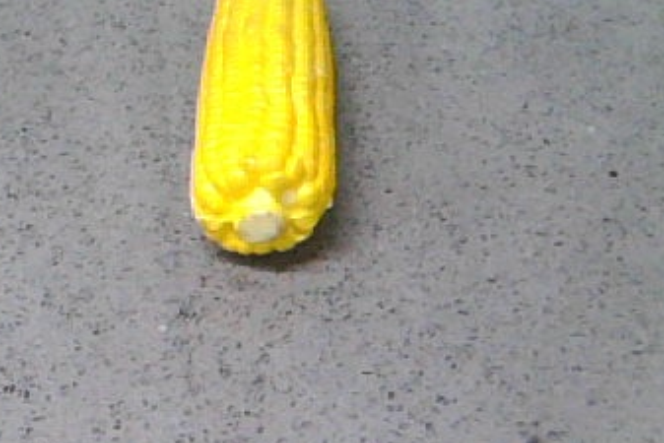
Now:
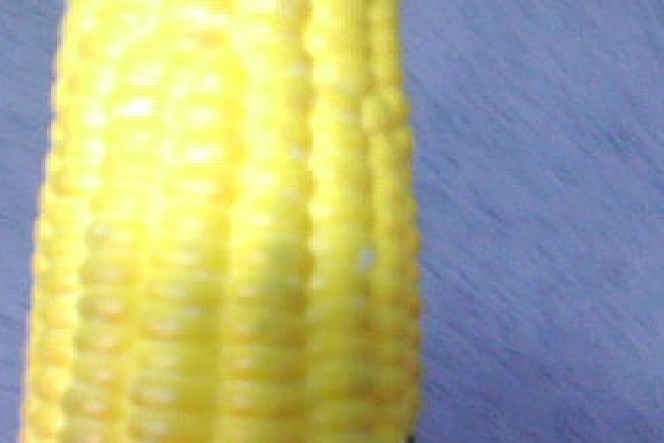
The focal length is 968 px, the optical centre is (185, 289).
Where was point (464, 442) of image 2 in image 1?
hidden
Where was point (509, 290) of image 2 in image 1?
hidden
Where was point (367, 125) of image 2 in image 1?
moved
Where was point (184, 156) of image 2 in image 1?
out of view
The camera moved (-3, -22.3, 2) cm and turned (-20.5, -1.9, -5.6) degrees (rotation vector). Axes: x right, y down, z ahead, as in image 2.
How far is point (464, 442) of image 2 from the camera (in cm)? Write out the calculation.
Same point in image 1: hidden, so can't triangulate
Depth ≈ 31.8 cm
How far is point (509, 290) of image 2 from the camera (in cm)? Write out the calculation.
Same point in image 1: hidden, so can't triangulate
Depth ≈ 33.5 cm
